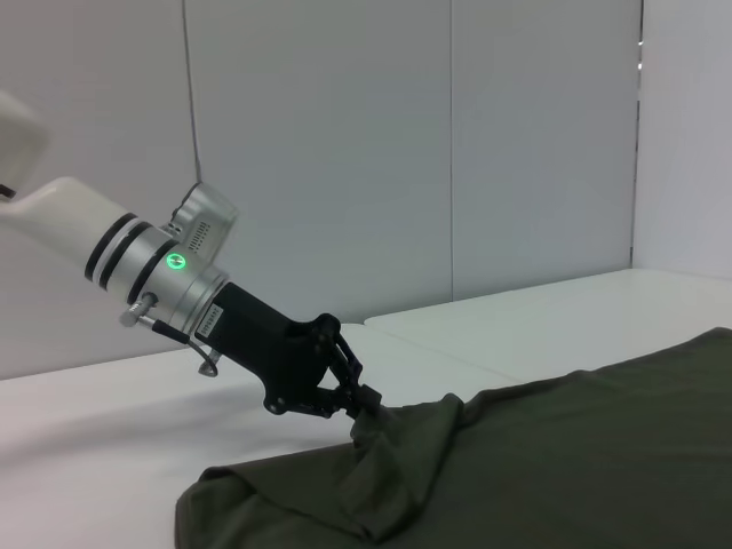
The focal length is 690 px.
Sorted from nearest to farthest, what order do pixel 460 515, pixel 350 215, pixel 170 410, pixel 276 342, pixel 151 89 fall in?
pixel 460 515
pixel 276 342
pixel 170 410
pixel 151 89
pixel 350 215

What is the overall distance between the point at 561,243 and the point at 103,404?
79.7 centimetres

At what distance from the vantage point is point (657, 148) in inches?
47.15

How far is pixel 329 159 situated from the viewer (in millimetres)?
931

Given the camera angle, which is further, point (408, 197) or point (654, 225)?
point (654, 225)

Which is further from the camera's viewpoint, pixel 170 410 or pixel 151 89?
pixel 151 89

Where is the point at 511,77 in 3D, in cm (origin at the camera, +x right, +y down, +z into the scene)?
(21.3, -30.6, 106.8)

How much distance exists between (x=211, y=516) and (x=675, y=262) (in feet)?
3.28

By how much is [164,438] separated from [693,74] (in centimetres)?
98.4

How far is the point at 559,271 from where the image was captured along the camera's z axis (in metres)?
1.20

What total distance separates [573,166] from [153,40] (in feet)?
2.30

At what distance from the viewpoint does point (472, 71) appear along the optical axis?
3.377ft

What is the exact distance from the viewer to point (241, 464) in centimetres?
49.8

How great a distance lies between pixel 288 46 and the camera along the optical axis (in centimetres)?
87.5

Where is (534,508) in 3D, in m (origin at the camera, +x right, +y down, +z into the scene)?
(0.101, 0.145, 0.436)

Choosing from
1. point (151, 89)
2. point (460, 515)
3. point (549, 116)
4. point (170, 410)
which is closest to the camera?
point (460, 515)

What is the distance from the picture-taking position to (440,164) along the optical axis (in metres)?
1.03

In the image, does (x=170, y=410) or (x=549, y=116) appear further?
(x=549, y=116)

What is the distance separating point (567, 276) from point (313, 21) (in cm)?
61.4

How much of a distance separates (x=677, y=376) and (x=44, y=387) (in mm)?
638

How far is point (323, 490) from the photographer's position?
463 millimetres

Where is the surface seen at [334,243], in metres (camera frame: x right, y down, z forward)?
(-0.053, -0.046, 0.957)

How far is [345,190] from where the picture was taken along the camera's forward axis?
3.122 feet
